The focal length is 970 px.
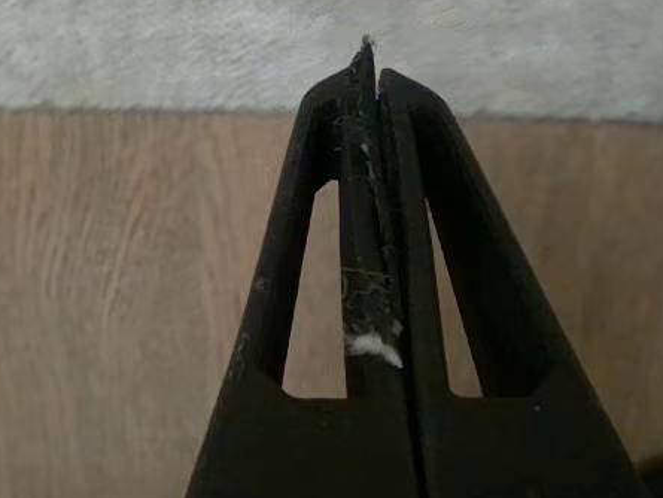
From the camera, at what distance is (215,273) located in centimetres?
53.8

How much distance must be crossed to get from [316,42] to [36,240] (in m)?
0.196

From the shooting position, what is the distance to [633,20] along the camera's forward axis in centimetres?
45.3

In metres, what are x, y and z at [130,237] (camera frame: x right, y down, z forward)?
(-0.111, -0.007, 0.528)

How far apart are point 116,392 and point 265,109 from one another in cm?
21.0

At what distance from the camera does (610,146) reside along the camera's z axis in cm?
49.5

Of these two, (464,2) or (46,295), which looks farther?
(46,295)

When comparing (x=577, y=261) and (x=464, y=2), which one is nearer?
(x=464, y=2)

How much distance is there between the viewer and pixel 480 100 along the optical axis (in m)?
0.475

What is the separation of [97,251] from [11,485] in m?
0.188

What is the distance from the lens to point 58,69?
470mm

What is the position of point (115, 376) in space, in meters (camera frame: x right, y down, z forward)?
(-0.128, 0.074, 0.577)

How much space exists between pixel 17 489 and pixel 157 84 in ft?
0.992

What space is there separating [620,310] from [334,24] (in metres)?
0.231

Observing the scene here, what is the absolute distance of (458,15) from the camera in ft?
1.485

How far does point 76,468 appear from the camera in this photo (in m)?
0.614

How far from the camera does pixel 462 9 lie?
1.479ft

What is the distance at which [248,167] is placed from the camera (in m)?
0.503

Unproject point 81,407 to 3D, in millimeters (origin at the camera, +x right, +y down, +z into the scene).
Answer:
(-152, 95, 589)

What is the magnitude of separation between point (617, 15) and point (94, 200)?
0.283 metres
